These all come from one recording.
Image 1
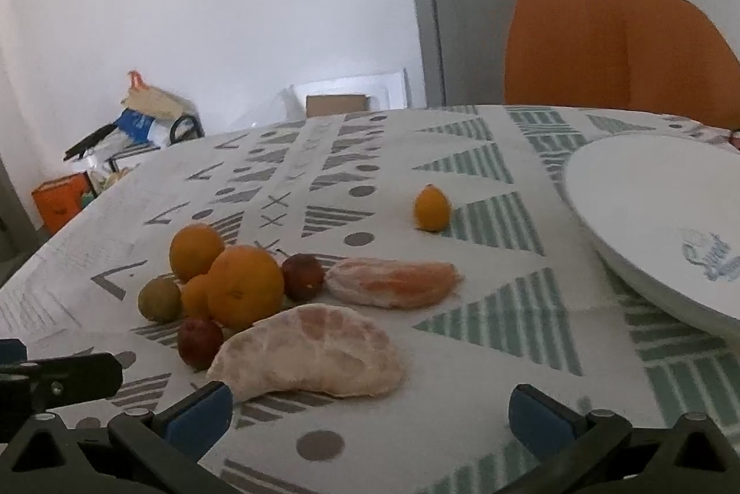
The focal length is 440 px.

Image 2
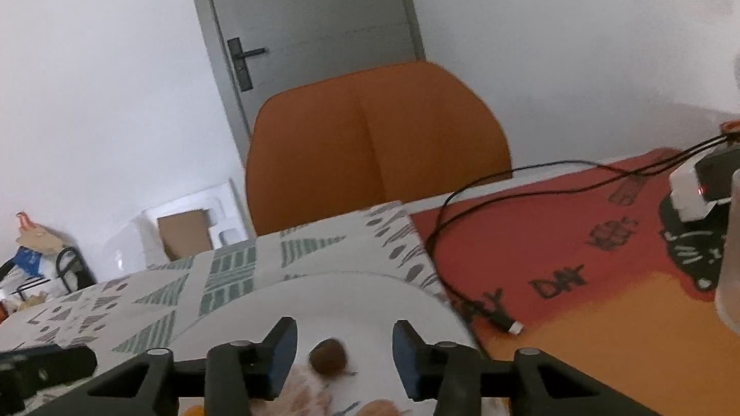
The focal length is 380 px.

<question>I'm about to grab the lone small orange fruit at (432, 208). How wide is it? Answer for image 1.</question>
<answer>Somewhere near 0.024 m.</answer>
